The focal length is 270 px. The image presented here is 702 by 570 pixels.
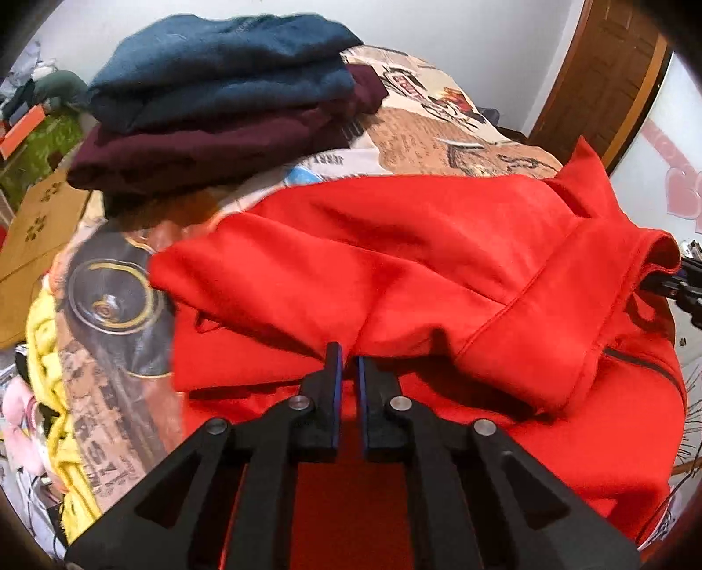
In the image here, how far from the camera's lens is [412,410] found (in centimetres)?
7.3

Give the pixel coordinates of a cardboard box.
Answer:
(39, 228)

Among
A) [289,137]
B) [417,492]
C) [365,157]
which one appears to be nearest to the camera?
[417,492]

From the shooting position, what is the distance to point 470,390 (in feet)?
0.363

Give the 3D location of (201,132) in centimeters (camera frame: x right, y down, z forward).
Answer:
(-11.8, -12.0, 16.4)

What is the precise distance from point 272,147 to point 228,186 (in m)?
0.063

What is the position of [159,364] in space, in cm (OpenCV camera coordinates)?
(-14.0, 5.8, 15.5)

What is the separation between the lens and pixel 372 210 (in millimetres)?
142

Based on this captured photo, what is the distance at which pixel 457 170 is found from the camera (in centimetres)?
28.0

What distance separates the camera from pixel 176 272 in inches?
5.59

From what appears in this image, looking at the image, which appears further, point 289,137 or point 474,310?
point 289,137

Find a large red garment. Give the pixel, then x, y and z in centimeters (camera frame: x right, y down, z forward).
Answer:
[395, 245], at (2.3, -2.1, 13.9)

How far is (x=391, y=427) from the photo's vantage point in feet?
0.235

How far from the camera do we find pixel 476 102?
1.427m

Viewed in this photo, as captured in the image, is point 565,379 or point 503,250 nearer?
point 565,379

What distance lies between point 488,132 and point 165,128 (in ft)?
1.985

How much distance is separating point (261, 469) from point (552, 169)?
0.491 metres

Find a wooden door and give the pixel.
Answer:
(615, 74)

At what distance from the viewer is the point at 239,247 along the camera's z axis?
5.55 inches

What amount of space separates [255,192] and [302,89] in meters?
0.103
